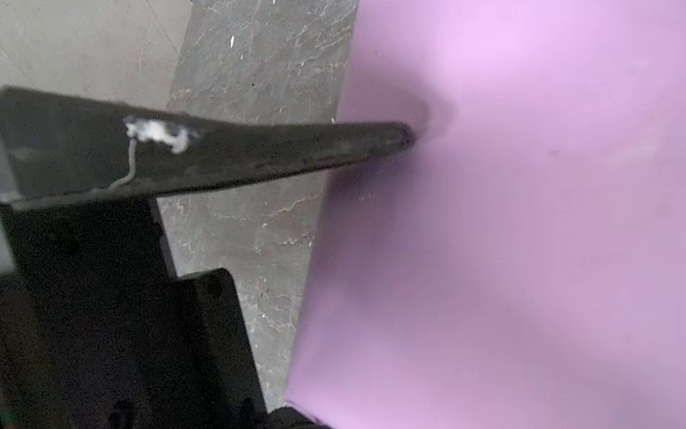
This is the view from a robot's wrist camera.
Looking at this photo, is the point at x=566, y=114 farther from the camera than the point at x=96, y=407?
[A] Yes
[B] No

[B]

which one is more distant the point at x=641, y=216 or the point at x=465, y=310
[A] the point at x=641, y=216
[B] the point at x=465, y=310

[B]

Straight-line distance, the point at x=465, y=310 to the point at x=641, y=216?
[A] 1.7 cm
[B] 0.9 cm
[C] 3.2 cm

[C]

need distance the point at x=566, y=114 to the point at x=363, y=380
[A] 6.5 cm
[B] 4.1 cm
[C] 1.6 cm
[D] 2.6 cm

[A]

